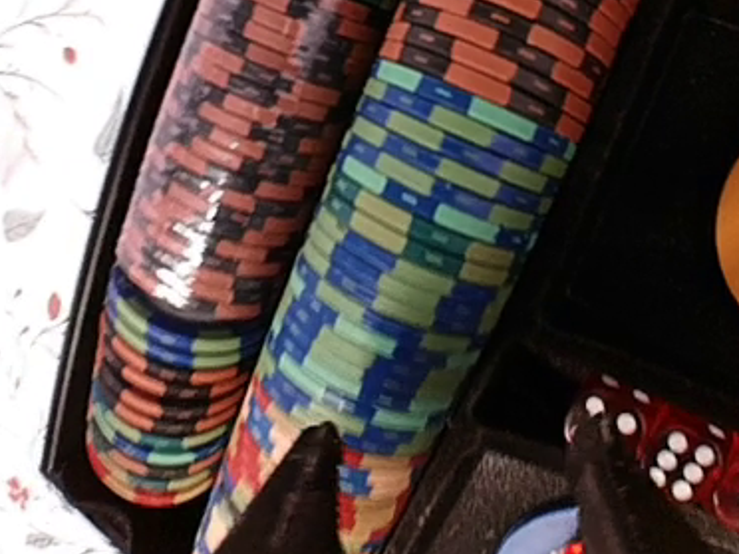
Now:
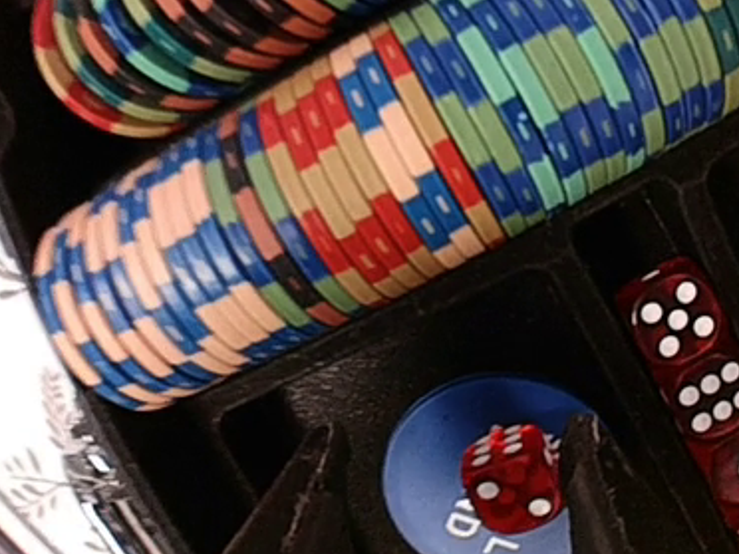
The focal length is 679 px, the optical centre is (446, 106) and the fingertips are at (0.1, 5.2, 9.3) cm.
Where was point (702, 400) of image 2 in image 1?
[669, 475]
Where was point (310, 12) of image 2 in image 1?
[221, 377]
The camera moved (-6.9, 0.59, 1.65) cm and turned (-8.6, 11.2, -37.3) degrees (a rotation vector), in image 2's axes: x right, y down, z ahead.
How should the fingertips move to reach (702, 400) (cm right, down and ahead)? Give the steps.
Same point in image 1: (669, 475)
Lens distortion: too large to triangulate
Depth ≈ 10.5 cm
Right of the camera ≈ 4.5 cm
Down from the camera ≈ 5.1 cm
From the fingertips = (right, down, depth) − fingertips = (4.5, 5.1, 10.5) − (0.1, 5.2, 9.3) = (4.4, -0.1, 1.2) cm
Between the fingers? maybe
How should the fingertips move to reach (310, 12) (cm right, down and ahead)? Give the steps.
Same point in image 1: (221, 377)
Lens distortion: too large to triangulate
Depth ≈ 10.4 cm
Right of the camera = (x − centre x) × depth ÷ focal length = (310 − 446) × 10.4 ÷ 679 = -2.1 cm
Down from the camera = (y − centre y) × depth ÷ focal length = (12 − 106) × 10.4 ÷ 679 = -1.4 cm
From the fingertips = (right, down, depth) − fingertips = (-2.1, -1.4, 10.4) − (0.1, 5.2, 9.3) = (-2.2, -6.6, 1.1) cm
Between the fingers? no
